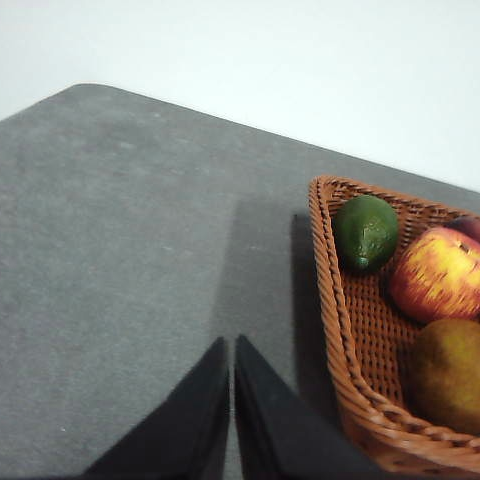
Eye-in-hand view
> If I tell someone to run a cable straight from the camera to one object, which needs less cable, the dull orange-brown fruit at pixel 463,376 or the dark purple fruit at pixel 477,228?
the dull orange-brown fruit
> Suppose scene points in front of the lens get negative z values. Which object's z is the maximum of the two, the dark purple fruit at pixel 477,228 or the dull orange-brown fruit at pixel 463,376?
the dull orange-brown fruit
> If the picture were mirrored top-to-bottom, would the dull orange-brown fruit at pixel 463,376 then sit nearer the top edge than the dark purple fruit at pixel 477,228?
yes
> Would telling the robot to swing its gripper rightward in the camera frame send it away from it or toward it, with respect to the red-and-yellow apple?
toward it
